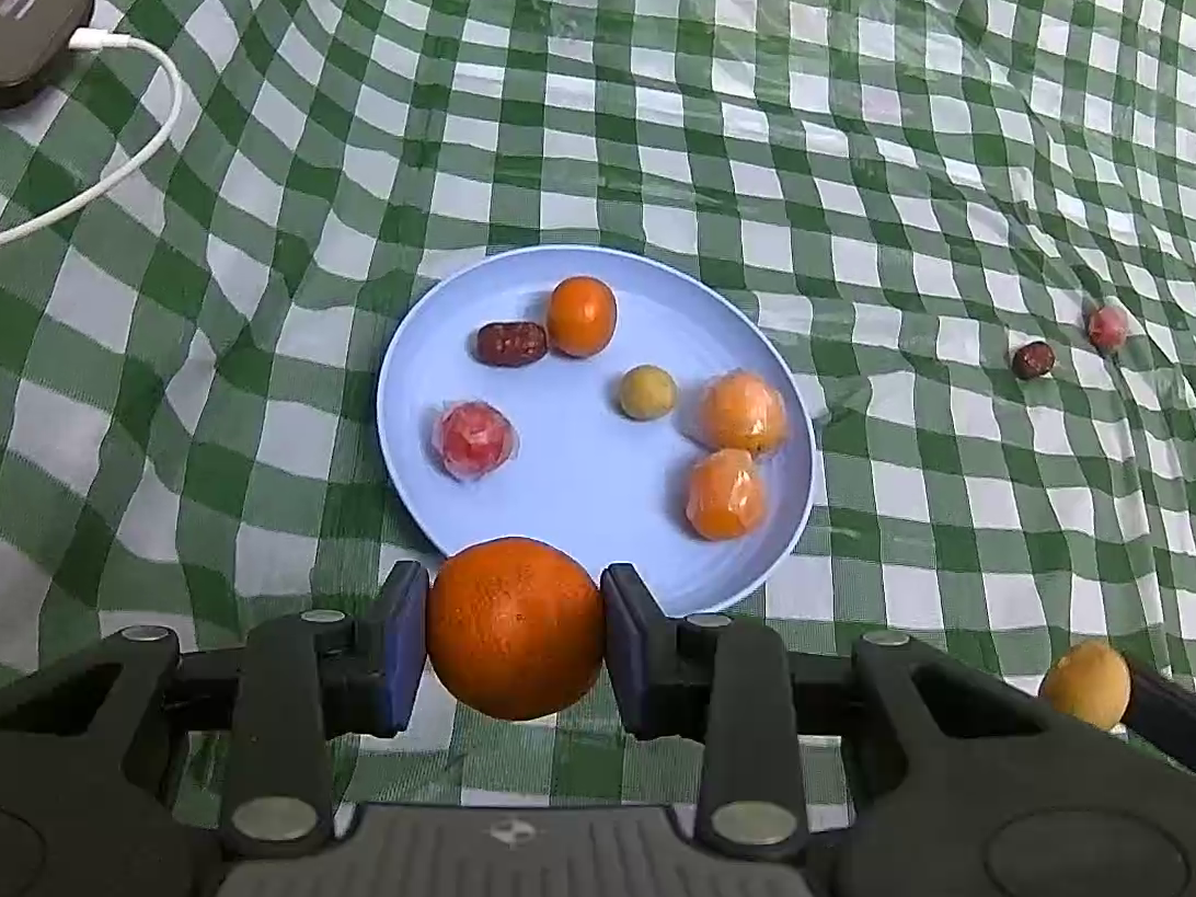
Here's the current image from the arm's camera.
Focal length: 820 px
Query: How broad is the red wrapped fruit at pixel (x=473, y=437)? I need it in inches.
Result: 1.3 in
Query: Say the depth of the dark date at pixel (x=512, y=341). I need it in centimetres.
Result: 37.3 cm
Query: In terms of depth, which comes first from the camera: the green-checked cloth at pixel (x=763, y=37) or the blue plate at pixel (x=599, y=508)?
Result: the blue plate
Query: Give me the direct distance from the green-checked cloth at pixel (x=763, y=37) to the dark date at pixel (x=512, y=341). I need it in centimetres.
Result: 35.2 cm
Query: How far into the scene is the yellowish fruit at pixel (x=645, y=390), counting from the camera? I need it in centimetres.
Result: 36.6 cm
